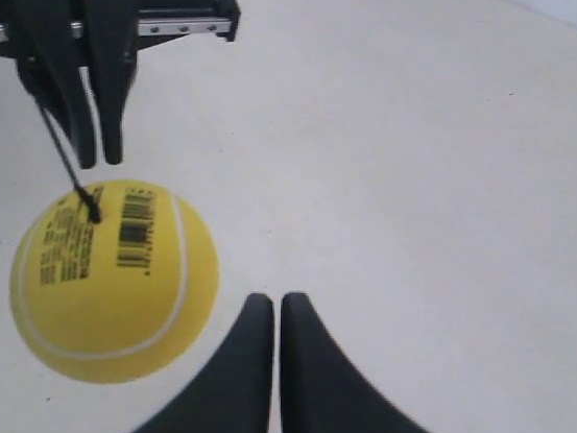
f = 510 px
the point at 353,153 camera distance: 37 cm.
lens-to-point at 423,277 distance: 28 cm.
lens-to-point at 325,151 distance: 37 cm.
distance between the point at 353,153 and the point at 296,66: 14 cm.
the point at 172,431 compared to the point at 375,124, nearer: The point at 172,431.
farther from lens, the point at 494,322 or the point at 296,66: The point at 296,66.
